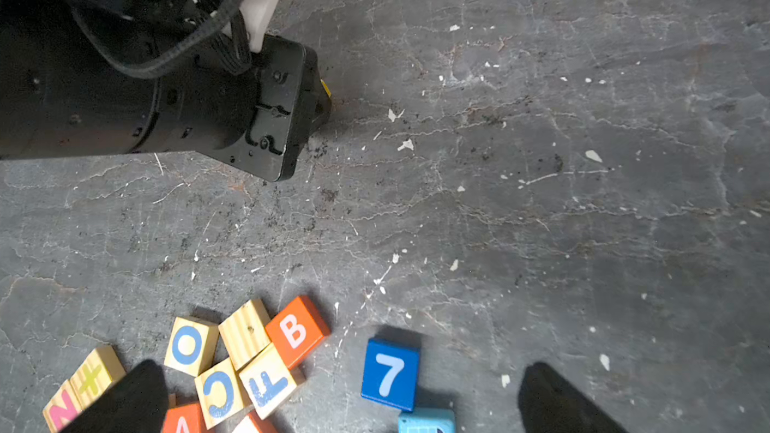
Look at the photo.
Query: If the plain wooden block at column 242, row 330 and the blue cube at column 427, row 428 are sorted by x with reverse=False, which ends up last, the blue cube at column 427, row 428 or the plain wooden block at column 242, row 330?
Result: The blue cube.
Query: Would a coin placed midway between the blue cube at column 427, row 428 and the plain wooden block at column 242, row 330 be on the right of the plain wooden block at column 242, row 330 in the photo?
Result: Yes.
